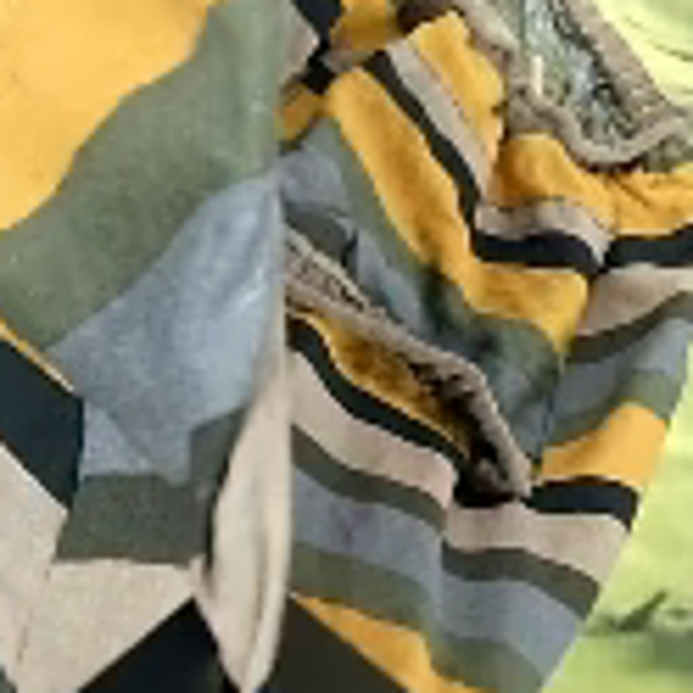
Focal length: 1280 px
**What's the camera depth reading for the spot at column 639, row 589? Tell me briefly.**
The spot at column 639, row 589 sits about 48.9cm away.

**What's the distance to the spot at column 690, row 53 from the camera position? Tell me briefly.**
49.7cm.

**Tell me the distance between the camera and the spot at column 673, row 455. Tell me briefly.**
Estimated at 49.3cm.

